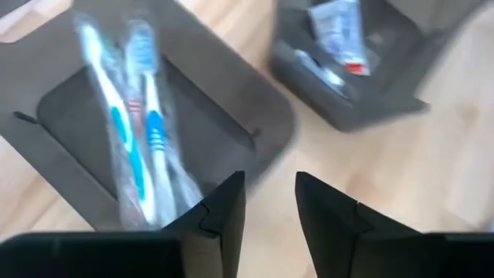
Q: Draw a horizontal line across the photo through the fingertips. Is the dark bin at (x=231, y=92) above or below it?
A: Above
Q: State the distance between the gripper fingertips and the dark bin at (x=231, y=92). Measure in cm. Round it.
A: About 12 cm
